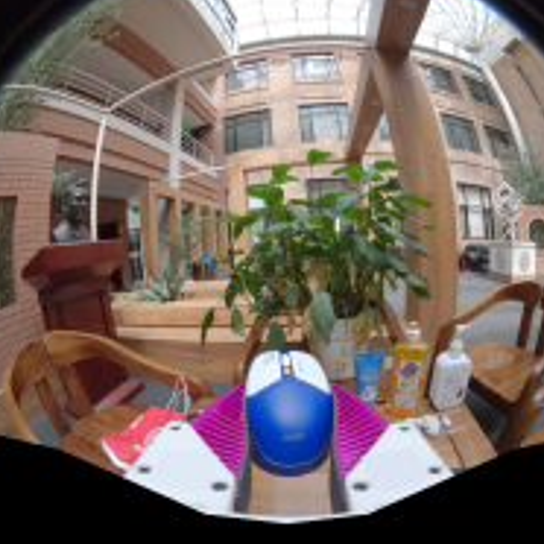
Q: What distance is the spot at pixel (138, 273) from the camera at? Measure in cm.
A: 742.7 centimetres
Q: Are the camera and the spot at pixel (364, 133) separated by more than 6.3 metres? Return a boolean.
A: false
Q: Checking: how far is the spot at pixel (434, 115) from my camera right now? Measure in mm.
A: 1219 millimetres
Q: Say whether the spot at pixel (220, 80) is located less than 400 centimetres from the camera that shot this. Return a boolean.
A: false
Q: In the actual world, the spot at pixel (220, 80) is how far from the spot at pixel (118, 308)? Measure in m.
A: 9.143 metres
